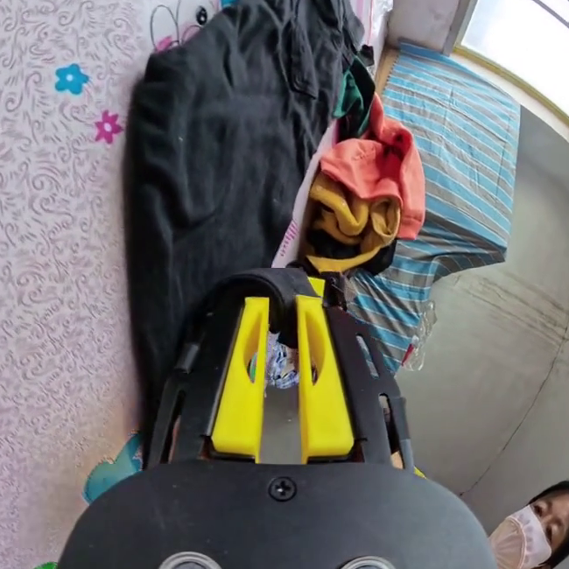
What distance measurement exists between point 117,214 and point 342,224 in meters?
0.507

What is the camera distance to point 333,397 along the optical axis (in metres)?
0.074

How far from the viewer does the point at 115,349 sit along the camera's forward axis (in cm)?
14.1

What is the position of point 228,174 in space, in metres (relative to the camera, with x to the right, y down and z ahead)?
(-0.042, -0.085, 0.177)

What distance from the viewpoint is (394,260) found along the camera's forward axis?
1.092 metres

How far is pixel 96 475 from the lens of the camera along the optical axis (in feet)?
0.421

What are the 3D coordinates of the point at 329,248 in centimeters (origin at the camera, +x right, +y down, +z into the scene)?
(11.2, -9.1, 60.8)

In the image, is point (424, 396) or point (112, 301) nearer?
point (112, 301)

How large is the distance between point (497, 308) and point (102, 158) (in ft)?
6.708

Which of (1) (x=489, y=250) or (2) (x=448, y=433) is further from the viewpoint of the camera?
(2) (x=448, y=433)

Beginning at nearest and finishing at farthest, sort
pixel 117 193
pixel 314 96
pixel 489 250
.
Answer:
pixel 117 193 → pixel 314 96 → pixel 489 250

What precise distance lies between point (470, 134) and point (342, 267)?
1.111 metres

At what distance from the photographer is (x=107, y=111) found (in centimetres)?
8.0

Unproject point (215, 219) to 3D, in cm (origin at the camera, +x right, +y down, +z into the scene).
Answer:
(-5.2, -5.0, 18.0)

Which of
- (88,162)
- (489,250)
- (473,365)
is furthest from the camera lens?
(473,365)

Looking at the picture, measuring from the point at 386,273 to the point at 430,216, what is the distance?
1.109ft

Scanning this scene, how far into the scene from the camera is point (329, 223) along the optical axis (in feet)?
1.916

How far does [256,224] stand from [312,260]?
0.361 m

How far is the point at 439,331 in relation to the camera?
1.462 metres

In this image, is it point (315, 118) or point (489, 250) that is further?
point (489, 250)

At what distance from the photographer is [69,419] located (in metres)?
0.106

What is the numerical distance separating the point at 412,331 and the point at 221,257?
1140 mm

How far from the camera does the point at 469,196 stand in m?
0.927
